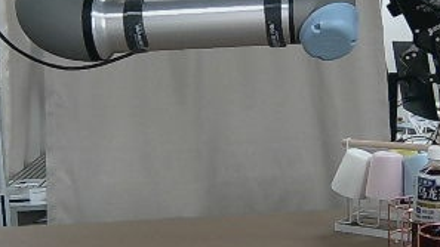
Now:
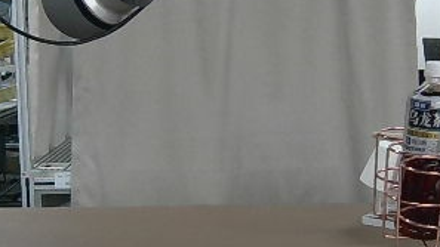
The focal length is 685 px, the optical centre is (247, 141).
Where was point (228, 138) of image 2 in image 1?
[203, 148]
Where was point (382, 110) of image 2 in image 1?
[354, 117]
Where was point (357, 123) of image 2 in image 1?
[329, 130]
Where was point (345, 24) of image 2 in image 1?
hidden
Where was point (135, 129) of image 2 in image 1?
[109, 143]
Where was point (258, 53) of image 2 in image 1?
[229, 64]
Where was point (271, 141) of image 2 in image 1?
[245, 150]
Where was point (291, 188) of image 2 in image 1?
[266, 196]
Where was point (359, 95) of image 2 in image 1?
[330, 101]
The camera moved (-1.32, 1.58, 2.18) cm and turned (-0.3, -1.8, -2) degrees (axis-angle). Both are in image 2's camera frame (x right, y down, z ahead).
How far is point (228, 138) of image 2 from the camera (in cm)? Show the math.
Match in image 1: (203, 148)
Lens distortion: small
Without the rotation = (203, 148) rotated by (0.3, 1.8, 2) degrees = (224, 143)
Disparity in y = 143 − 138 = 5 px, too small to triangulate
Depth ≈ 210.1 cm
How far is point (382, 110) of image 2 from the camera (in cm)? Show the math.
Match in image 1: (354, 117)
Lens distortion: small
Without the rotation = (354, 117) rotated by (0.3, 1.8, 2) degrees = (377, 117)
Disparity in y = 117 − 110 = 7 px, too small to triangulate
Depth ≈ 210.2 cm
